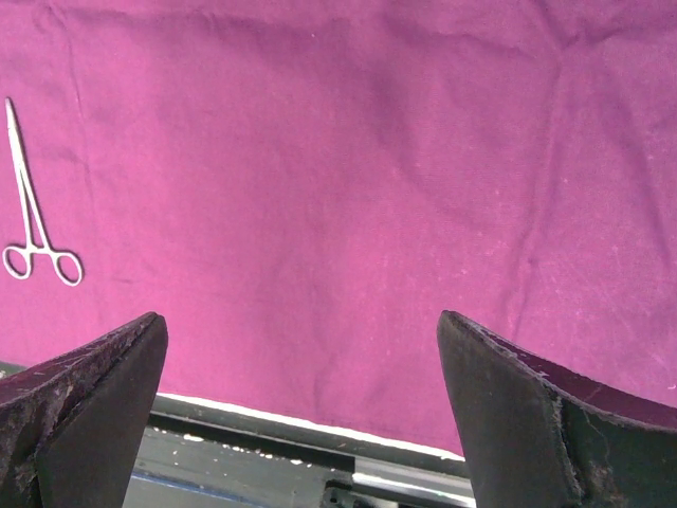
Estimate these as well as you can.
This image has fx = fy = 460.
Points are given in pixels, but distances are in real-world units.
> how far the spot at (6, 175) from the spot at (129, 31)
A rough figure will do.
approx. 15 centimetres
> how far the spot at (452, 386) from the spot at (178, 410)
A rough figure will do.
approx. 33 centimetres
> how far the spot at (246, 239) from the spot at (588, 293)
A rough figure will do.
approx. 22 centimetres
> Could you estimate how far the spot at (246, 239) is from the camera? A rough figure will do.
approx. 31 centimetres
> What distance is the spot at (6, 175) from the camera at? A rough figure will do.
approx. 32 centimetres
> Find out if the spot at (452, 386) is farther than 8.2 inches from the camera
no
